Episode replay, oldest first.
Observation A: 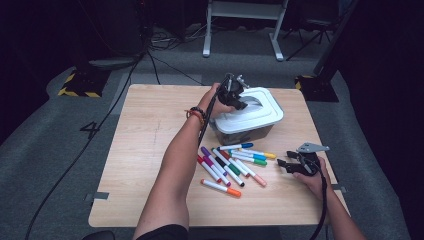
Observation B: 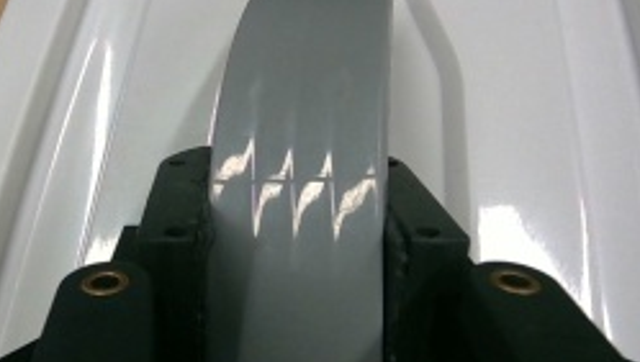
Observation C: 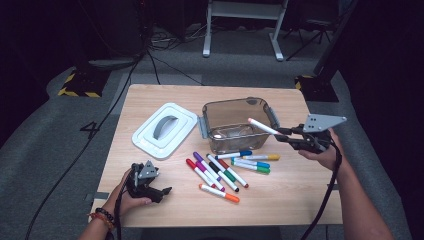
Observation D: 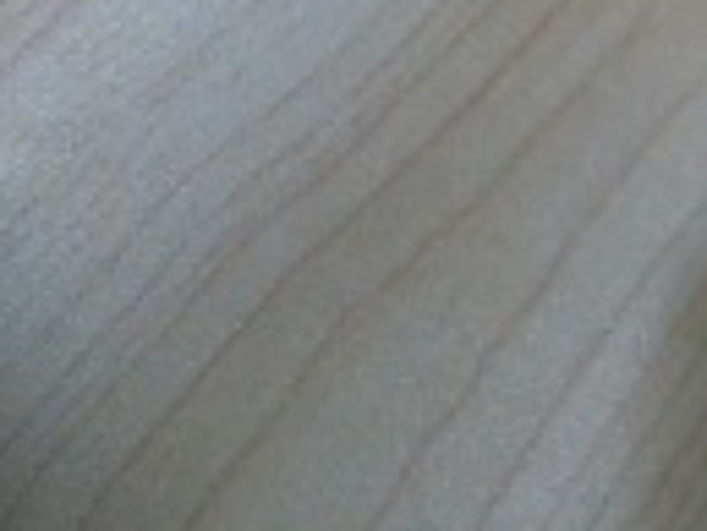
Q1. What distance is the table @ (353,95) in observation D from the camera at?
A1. 11.0 centimetres

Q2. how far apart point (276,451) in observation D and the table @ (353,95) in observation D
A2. 3.4 centimetres

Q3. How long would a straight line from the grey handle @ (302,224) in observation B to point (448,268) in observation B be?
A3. 2.3 centimetres

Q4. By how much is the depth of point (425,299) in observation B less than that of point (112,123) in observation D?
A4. 2.1 centimetres

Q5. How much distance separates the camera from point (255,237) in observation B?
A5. 8.8 centimetres

